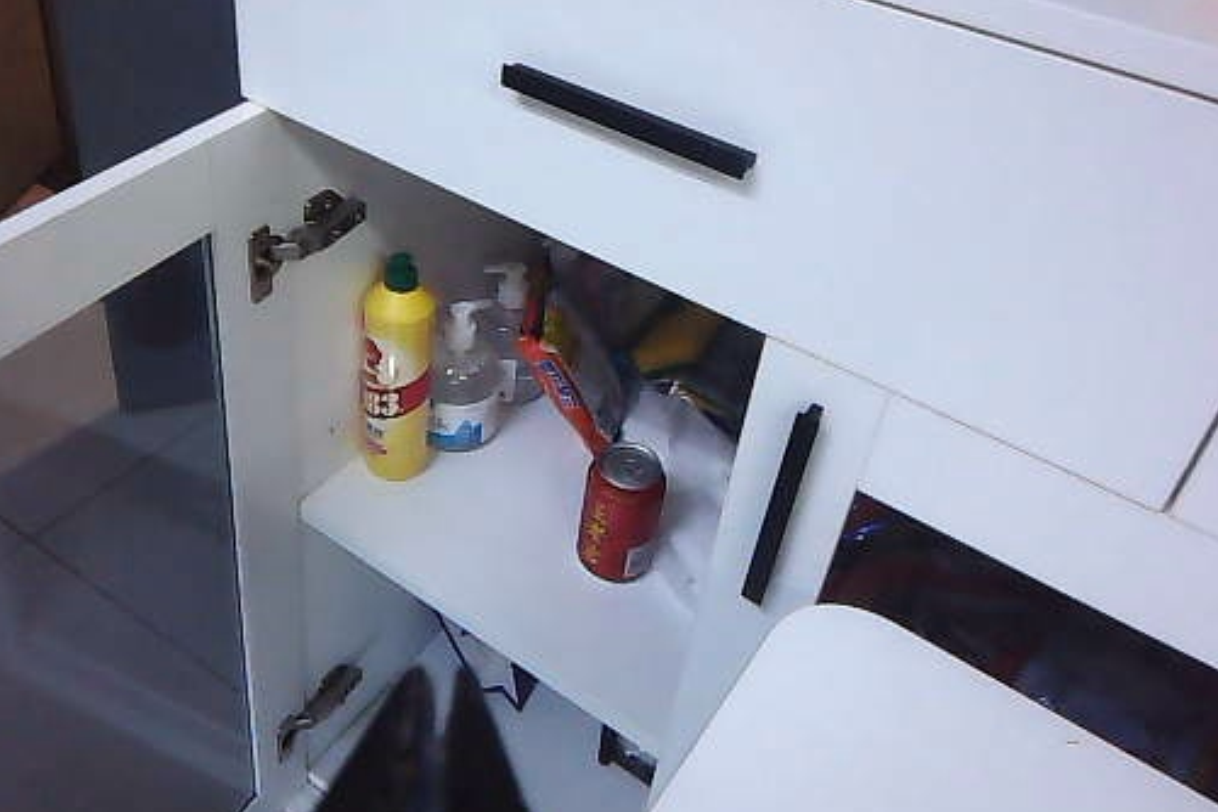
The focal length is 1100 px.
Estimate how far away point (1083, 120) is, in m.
0.45
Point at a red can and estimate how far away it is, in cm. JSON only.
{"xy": [623, 504], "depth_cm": 89.5}
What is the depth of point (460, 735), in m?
0.09
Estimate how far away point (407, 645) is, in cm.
131.5
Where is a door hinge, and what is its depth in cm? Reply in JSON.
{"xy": [331, 215], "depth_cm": 84.8}
